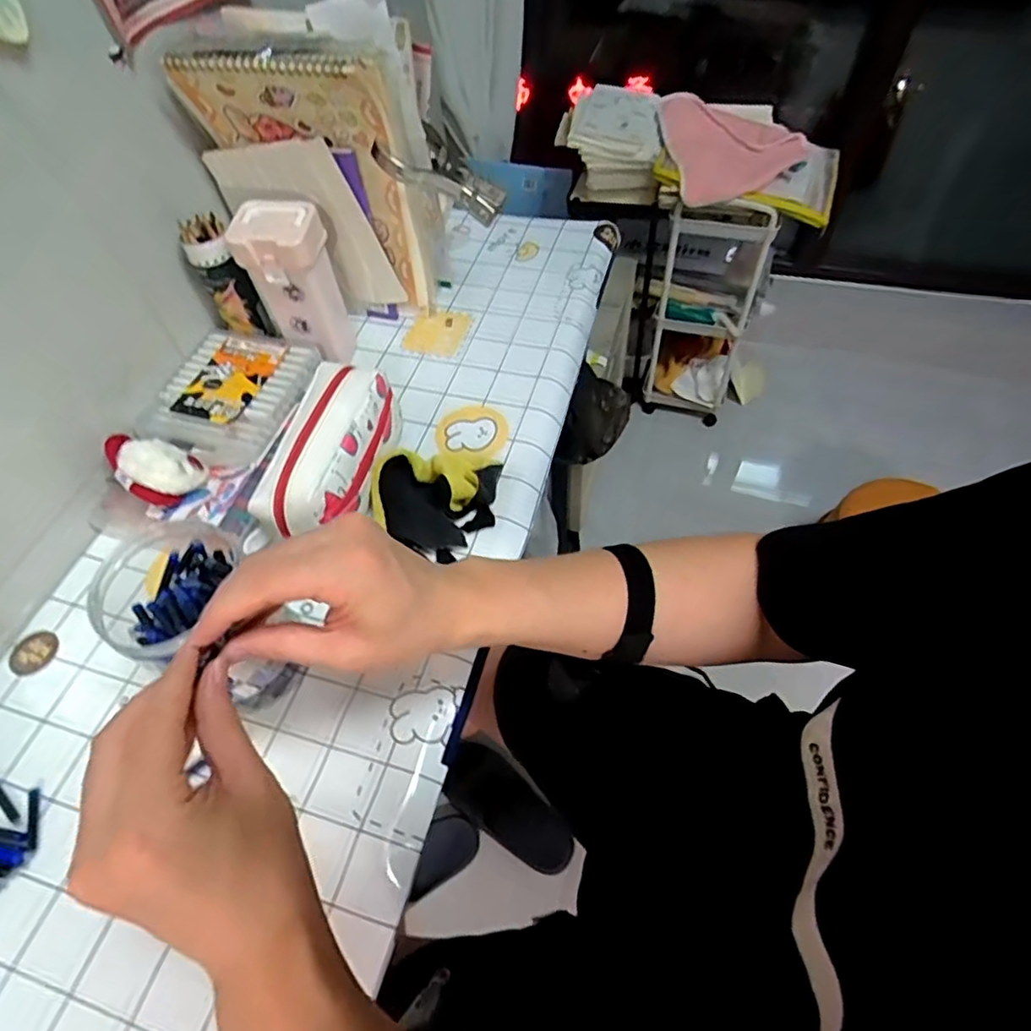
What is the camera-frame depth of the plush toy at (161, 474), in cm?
57.6
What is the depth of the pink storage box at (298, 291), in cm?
65.4
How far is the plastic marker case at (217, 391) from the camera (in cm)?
65.8
